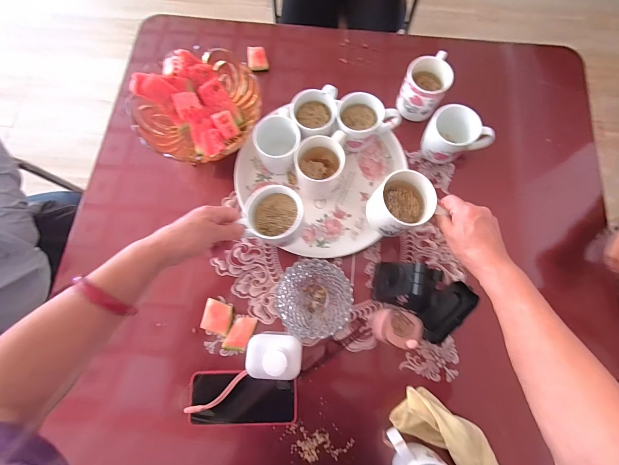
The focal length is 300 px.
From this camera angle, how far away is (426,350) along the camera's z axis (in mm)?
483

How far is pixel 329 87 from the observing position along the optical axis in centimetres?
53.1

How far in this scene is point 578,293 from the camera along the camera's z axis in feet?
1.91

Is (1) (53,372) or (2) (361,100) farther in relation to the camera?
(2) (361,100)

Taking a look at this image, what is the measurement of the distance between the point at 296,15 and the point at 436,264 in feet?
3.31

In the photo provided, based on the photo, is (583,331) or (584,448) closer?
(584,448)

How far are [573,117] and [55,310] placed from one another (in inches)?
85.52

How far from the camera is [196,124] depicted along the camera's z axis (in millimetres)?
485

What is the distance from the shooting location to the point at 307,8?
102.6 cm

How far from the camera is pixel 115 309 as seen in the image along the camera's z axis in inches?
12.53

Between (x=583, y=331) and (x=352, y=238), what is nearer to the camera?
(x=352, y=238)

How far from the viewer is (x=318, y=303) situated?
499mm

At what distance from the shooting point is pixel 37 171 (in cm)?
78.0

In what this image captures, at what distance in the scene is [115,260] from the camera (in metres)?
0.33

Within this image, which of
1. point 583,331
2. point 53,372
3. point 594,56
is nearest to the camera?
point 53,372

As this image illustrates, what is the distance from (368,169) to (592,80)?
80.98 inches

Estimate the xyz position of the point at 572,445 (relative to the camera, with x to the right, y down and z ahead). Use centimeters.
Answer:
(23.5, 19.0, 26.6)

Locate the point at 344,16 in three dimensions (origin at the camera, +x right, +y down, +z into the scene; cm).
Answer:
(12.2, -75.6, 103.7)

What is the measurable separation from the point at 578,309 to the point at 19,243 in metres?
1.15

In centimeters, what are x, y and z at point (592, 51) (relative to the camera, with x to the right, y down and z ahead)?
(164.5, -105.2, 172.4)

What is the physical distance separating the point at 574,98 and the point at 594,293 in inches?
57.32

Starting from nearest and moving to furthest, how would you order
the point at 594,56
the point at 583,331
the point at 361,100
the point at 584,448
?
the point at 584,448 < the point at 361,100 < the point at 583,331 < the point at 594,56

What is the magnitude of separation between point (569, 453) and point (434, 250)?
311 millimetres
